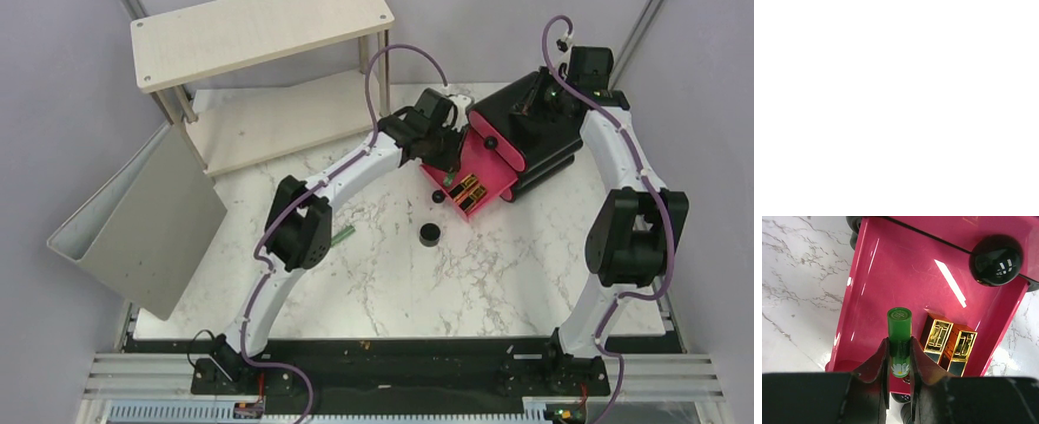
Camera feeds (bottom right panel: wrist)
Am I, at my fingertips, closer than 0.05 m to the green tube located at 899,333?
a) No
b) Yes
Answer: b
